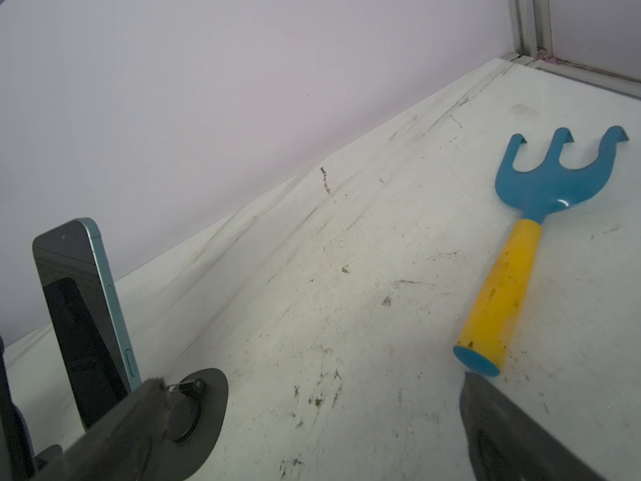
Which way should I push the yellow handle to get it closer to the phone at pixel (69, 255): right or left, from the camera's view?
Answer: left
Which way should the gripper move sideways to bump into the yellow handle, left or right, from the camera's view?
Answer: right
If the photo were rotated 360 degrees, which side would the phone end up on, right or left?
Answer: left
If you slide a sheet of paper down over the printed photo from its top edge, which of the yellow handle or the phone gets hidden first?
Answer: the phone
